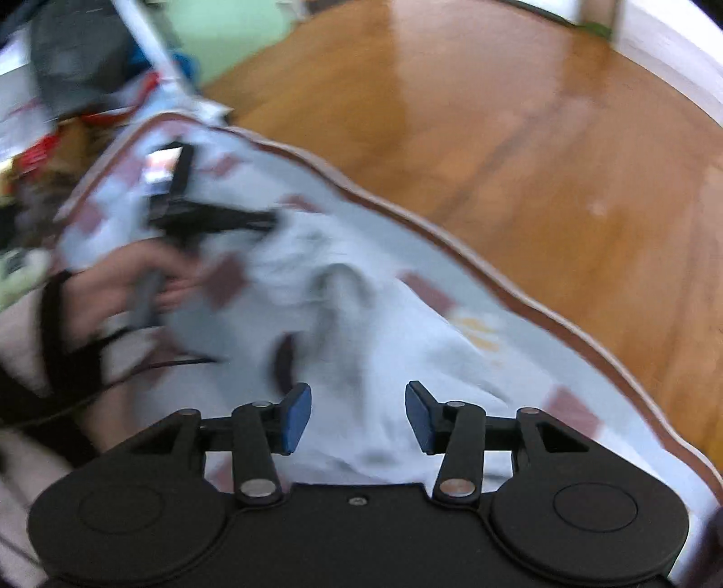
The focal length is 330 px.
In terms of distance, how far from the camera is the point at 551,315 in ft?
1.166

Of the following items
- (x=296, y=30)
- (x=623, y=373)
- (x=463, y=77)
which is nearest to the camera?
(x=623, y=373)

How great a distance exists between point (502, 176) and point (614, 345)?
0.966 ft

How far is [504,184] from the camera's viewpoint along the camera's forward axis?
0.446 metres

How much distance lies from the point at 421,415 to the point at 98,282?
12.21 inches

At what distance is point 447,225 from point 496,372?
20.7 centimetres

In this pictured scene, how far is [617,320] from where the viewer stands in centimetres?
33.9

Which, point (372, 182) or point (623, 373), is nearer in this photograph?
point (623, 373)

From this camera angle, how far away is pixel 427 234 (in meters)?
0.423

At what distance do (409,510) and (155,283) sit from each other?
0.319 metres

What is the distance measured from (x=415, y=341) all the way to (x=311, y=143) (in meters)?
0.409

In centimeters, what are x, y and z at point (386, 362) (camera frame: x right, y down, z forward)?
(3.5, 4.8, 36.0)

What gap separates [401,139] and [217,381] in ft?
1.537

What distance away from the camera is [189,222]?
0.957 feet

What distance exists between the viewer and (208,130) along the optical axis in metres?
0.588

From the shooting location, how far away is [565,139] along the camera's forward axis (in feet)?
1.522

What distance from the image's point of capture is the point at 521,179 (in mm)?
445

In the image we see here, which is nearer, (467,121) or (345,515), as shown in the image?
(345,515)

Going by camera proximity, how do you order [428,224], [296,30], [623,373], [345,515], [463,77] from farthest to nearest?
[296,30] → [463,77] → [428,224] → [623,373] → [345,515]

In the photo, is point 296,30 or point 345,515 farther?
point 296,30

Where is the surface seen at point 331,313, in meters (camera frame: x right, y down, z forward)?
(-0.027, -0.004, 0.400)

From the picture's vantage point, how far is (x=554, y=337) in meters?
0.344

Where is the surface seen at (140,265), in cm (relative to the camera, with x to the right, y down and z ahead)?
(-20.3, -4.9, 27.4)
